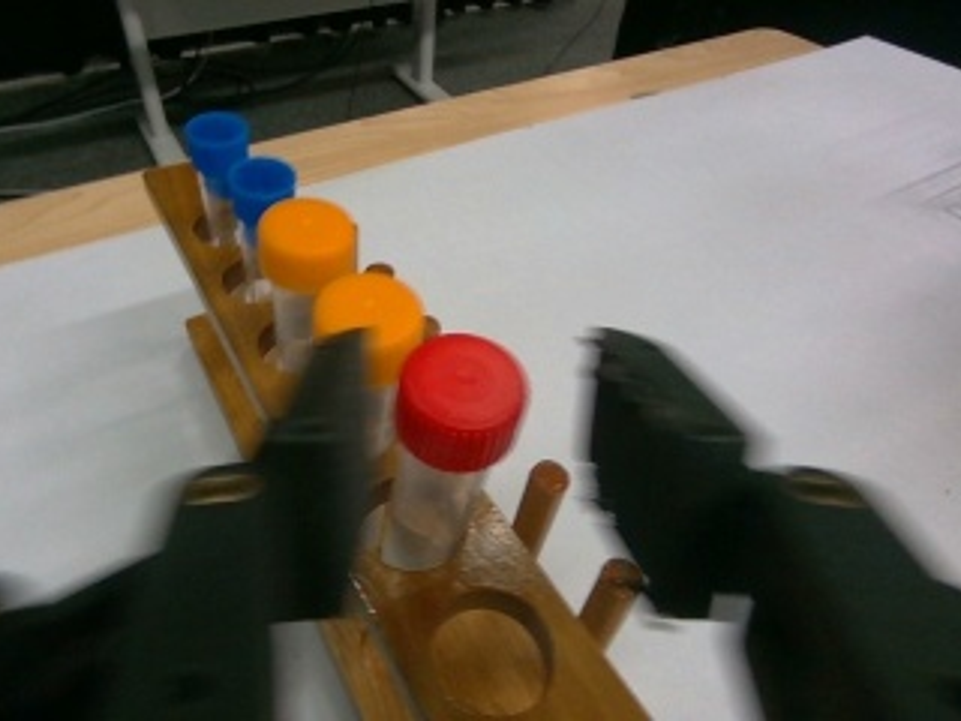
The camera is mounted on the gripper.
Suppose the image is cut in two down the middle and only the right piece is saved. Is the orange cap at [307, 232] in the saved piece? no
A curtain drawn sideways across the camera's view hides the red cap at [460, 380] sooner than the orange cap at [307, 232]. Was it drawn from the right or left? right
